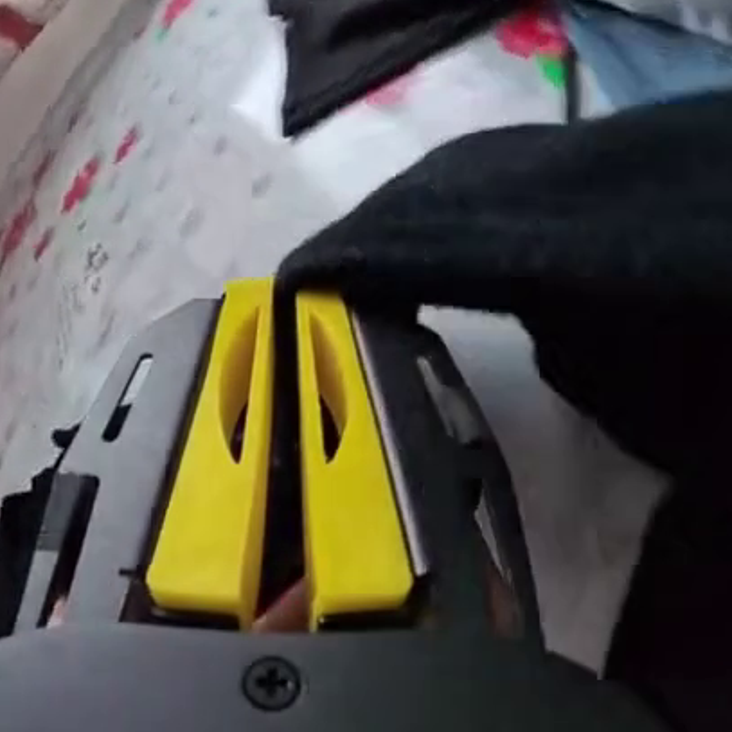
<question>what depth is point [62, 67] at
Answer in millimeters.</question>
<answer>Approximately 1334 millimeters.</answer>
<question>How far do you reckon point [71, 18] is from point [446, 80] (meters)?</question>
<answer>Approximately 1.602 meters.</answer>
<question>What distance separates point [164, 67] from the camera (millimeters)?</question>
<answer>Approximately 932 millimeters.</answer>
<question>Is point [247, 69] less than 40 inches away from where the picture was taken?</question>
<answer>Yes.</answer>
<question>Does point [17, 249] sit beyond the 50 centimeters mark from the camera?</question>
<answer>Yes.</answer>
